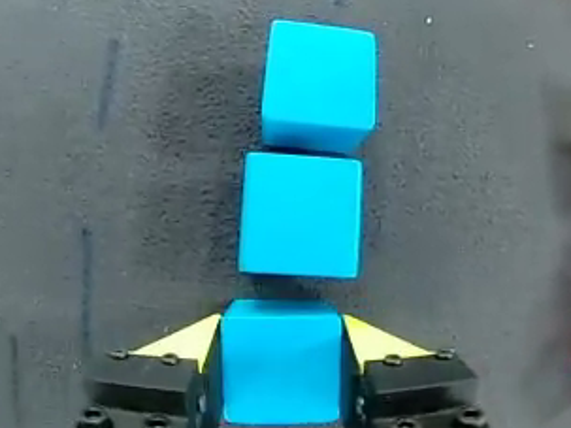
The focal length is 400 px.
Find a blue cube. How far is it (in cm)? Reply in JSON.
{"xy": [319, 87], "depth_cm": 10.3}
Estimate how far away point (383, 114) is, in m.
0.134
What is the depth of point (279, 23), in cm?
10.6
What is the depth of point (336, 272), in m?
0.096
